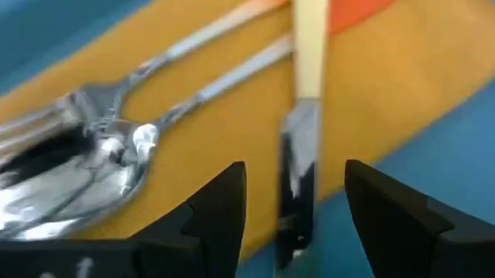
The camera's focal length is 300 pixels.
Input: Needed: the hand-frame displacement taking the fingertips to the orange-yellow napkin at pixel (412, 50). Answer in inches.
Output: right 2.2 inches, up 1.5 inches, forward 1.6 inches
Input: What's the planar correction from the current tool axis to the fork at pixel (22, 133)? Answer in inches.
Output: left 4.4 inches, up 0.3 inches
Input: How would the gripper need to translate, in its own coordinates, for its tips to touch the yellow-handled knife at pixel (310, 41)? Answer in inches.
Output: right 0.3 inches, up 1.7 inches, forward 1.3 inches
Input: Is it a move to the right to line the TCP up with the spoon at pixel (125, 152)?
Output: no
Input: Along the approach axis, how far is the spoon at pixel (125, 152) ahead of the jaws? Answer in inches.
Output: 0.6 inches
